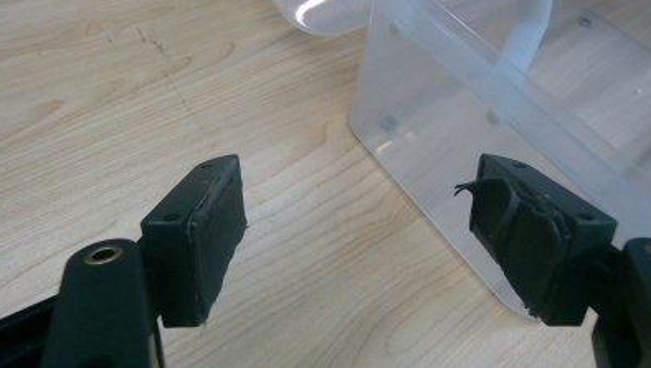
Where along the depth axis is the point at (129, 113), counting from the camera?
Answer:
Approx. 0.221 m
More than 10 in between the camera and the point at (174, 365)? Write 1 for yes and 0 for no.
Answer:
0
